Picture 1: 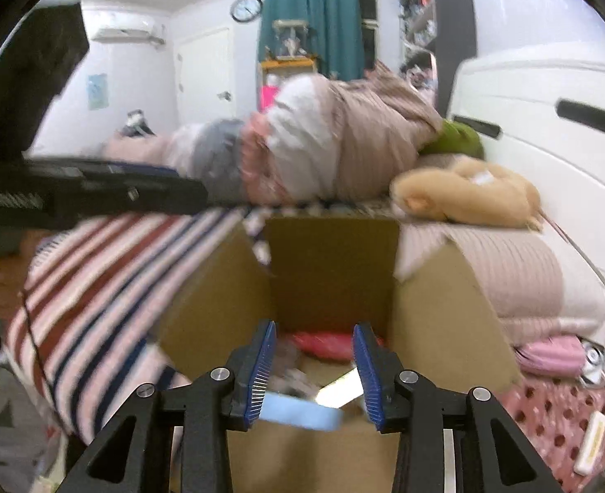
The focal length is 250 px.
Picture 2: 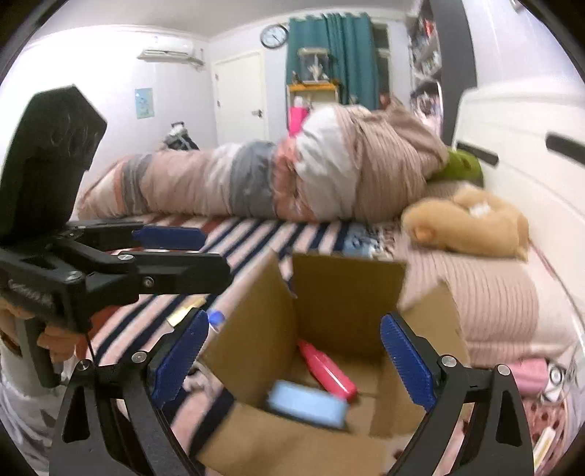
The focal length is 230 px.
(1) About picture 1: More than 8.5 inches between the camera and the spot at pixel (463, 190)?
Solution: yes
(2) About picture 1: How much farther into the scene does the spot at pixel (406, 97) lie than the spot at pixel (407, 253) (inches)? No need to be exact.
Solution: 7 inches
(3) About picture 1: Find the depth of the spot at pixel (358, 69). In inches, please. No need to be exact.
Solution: 88 inches
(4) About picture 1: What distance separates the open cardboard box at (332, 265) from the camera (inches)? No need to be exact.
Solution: 10 inches
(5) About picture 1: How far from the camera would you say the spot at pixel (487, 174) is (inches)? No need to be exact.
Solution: 17 inches
